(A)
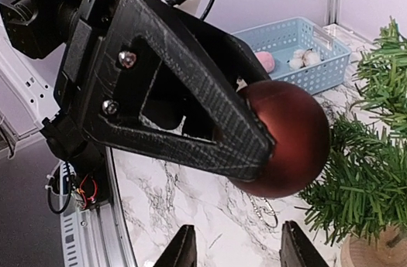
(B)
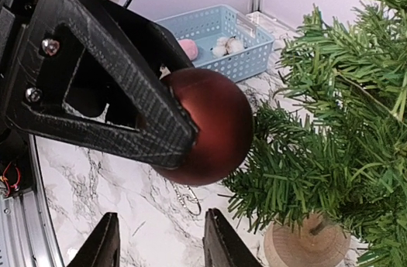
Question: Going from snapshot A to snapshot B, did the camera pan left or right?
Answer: Right

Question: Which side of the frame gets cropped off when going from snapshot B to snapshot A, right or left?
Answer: Right

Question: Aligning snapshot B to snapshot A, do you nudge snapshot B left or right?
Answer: Right

